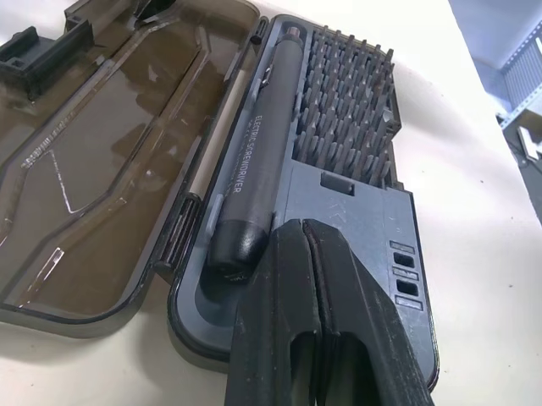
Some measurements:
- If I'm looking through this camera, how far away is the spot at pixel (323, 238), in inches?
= 3.2
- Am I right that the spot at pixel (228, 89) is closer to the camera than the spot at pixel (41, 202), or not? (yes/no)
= no
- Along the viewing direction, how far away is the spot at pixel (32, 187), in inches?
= 4.1
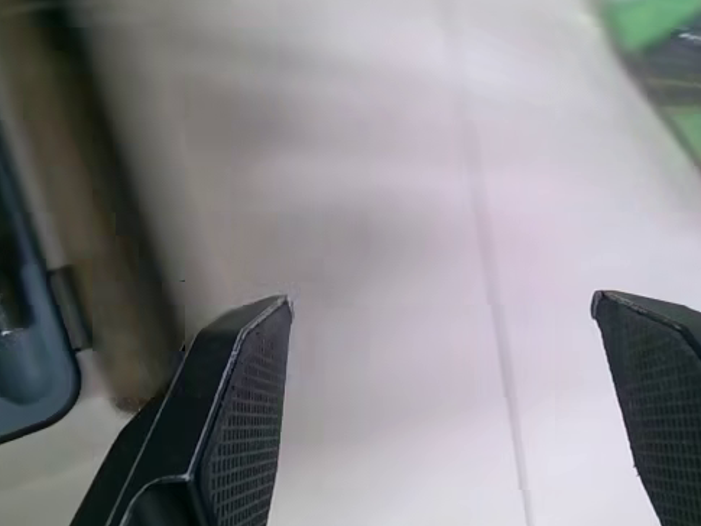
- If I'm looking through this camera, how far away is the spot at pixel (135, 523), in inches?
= 2.2
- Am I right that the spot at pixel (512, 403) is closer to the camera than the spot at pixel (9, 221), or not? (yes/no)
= no
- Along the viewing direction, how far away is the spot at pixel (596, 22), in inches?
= 15.8
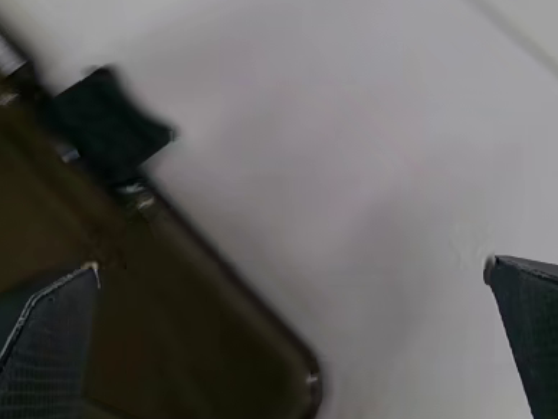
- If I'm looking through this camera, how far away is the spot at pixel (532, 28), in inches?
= 9.2
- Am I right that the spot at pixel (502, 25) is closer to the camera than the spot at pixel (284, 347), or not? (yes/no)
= no
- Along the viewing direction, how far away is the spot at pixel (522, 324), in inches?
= 3.7
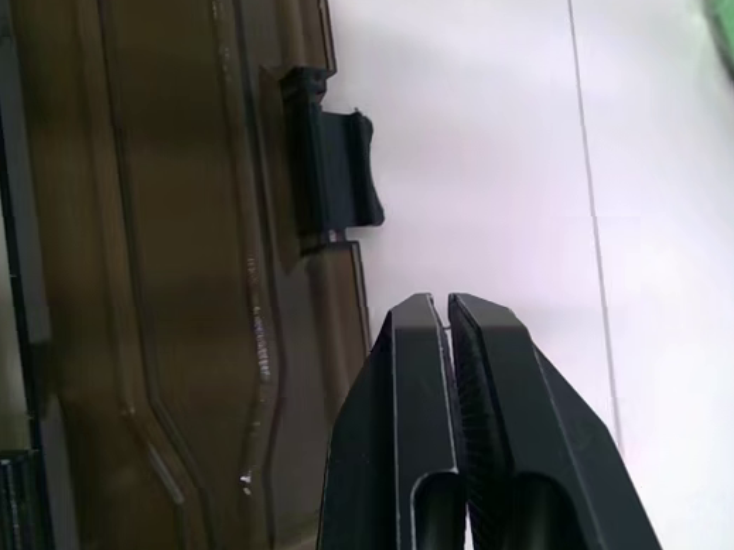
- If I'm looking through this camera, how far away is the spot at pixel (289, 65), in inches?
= 6.8
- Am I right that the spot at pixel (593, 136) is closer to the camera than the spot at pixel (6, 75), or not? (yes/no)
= no
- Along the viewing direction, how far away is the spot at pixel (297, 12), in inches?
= 7.0
